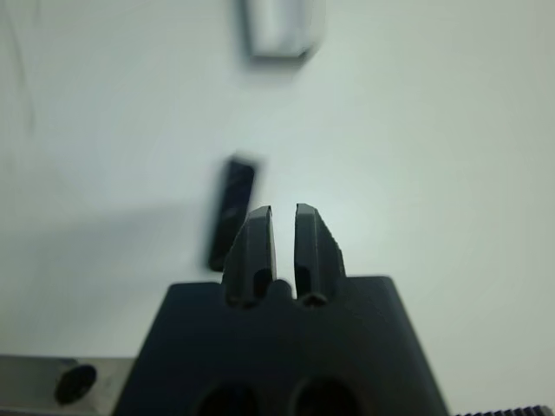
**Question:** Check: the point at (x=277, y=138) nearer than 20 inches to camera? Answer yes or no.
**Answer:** yes

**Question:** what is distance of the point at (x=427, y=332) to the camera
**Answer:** 11.5 inches

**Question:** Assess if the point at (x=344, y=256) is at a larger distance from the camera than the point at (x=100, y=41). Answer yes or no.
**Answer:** yes

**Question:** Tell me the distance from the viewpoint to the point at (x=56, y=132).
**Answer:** 6.5 inches

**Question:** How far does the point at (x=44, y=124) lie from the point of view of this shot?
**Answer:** 6.4 inches

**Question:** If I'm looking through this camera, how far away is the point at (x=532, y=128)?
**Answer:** 12.8 inches

